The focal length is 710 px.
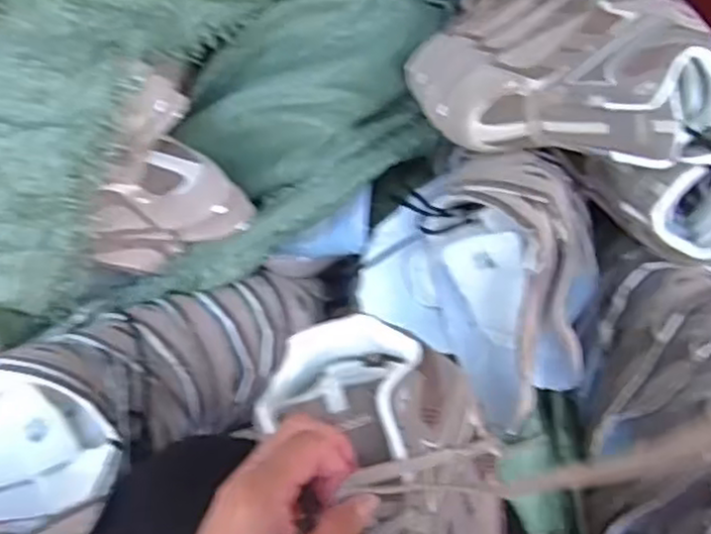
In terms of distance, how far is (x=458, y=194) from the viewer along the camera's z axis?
69.3 cm

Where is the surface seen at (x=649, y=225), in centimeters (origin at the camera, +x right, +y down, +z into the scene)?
(27.8, -3.9, 64.1)

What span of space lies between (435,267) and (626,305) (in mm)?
211

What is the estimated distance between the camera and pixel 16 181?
2.177ft

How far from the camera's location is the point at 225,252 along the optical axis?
2.577ft

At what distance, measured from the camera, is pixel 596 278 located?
31.00 inches

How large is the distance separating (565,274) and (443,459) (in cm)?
30.2

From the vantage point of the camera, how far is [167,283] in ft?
2.587

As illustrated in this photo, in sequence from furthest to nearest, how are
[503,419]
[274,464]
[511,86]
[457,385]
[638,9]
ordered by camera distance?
[503,419] → [511,86] → [638,9] → [457,385] → [274,464]

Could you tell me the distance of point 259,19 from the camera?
80.6 cm

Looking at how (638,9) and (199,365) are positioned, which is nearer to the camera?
(638,9)

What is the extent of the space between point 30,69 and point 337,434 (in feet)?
1.491

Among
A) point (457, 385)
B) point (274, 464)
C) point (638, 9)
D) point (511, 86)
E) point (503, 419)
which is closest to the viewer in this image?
point (274, 464)

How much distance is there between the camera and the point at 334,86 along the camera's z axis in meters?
0.797

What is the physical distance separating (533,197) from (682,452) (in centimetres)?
29.0

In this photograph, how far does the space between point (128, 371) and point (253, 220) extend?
0.199 metres

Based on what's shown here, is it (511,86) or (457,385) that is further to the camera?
(511,86)

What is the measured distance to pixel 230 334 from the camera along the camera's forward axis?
77.1 centimetres

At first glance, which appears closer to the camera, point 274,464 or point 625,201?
point 274,464

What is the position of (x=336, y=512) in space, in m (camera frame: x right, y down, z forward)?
(-0.008, 0.132, 0.393)

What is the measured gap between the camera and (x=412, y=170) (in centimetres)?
87.2

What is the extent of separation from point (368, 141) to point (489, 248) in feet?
0.650

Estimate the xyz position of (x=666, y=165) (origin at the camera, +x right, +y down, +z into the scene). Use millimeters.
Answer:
(288, -93, 624)
